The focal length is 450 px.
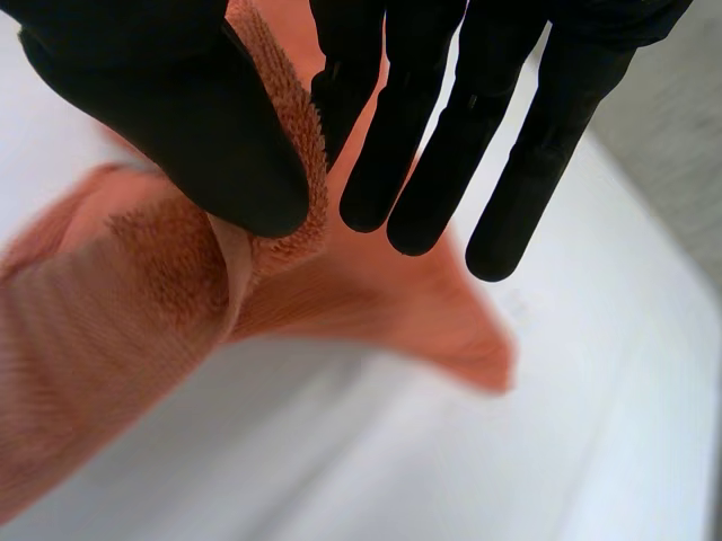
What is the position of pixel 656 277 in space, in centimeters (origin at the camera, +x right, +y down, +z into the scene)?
(35.6, 1.3, 52.4)

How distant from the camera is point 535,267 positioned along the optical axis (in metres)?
0.385

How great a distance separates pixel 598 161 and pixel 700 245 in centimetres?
17.3

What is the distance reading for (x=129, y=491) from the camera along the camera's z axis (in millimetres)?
169

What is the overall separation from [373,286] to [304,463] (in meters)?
0.111

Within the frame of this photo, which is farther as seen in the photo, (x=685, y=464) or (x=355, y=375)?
(x=685, y=464)

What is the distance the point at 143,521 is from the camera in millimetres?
167

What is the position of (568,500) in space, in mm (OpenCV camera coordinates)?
(138, 153, 287)

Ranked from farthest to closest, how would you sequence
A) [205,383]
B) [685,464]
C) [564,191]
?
1. [564,191]
2. [685,464]
3. [205,383]

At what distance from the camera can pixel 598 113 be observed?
0.593 metres

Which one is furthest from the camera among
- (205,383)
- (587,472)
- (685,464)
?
(685,464)

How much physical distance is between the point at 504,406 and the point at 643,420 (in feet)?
0.564

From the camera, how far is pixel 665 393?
41.4cm

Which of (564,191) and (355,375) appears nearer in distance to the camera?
(355,375)

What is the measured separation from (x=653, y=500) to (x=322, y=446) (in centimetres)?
28.5

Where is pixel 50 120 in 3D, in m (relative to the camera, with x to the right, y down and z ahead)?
(-0.151, -0.073, 0.217)

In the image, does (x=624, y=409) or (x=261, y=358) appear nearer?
(x=261, y=358)

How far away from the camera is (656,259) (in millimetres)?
551

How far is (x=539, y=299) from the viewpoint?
14.52 inches

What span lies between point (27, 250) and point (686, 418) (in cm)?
52.8

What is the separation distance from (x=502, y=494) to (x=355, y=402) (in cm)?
11.0

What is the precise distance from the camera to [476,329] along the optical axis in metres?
0.310

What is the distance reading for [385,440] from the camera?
0.236 metres
